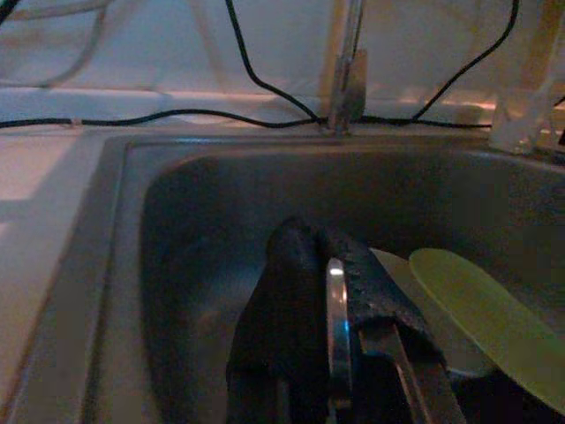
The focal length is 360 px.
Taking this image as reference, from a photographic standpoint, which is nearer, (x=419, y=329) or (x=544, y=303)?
(x=419, y=329)

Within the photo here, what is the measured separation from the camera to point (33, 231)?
18.6 cm

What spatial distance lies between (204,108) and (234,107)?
0.035 meters

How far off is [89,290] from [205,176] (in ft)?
0.654

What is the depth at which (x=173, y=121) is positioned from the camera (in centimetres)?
39.8

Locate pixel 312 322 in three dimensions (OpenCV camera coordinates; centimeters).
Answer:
(0.5, 2.0, 6.2)

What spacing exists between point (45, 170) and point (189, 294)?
0.160 metres

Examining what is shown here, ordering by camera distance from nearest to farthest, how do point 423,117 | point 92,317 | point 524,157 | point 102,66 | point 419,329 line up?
point 419,329 → point 92,317 → point 102,66 → point 524,157 → point 423,117

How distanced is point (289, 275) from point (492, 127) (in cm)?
48.3

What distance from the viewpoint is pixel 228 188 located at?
1.165 ft

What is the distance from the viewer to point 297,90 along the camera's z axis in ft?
1.467

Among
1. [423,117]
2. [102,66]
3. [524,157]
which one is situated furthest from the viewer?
[423,117]

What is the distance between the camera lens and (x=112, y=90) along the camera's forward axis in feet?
1.222

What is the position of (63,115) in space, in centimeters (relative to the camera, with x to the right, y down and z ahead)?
(-22.3, -9.6, 35.8)

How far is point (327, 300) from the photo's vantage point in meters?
0.065

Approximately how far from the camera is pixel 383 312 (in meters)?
0.062

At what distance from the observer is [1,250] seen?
0.169 metres

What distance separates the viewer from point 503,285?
18.37 inches

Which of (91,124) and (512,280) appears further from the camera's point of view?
(512,280)

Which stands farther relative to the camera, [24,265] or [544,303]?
[544,303]

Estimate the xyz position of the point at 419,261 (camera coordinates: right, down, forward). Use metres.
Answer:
(0.146, 0.055, 0.385)

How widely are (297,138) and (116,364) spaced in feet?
1.035

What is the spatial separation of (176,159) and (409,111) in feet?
1.155
